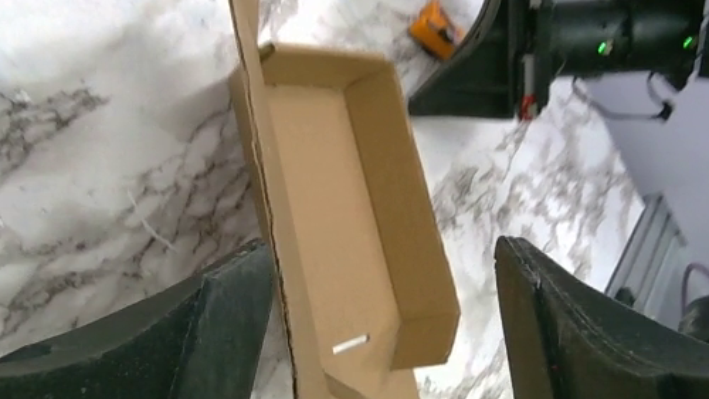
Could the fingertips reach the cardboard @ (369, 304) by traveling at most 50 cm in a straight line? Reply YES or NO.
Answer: YES.
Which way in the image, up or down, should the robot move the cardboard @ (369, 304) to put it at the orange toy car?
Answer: Up.
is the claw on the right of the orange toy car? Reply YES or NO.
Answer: NO.
